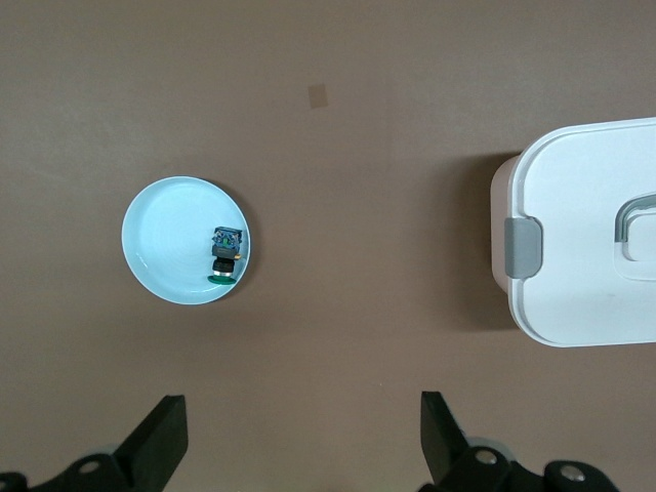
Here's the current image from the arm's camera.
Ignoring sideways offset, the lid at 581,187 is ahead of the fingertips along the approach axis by 25 cm.
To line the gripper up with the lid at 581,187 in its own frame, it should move 26 cm right and 11 cm up.
